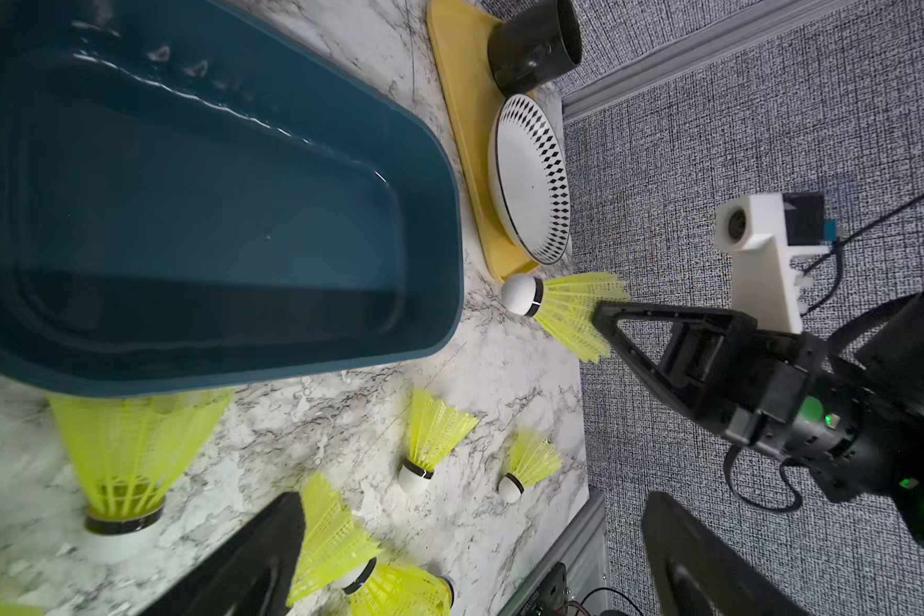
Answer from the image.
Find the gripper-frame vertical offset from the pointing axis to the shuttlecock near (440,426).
down by 119 millimetres

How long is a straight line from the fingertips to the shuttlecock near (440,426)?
193 millimetres

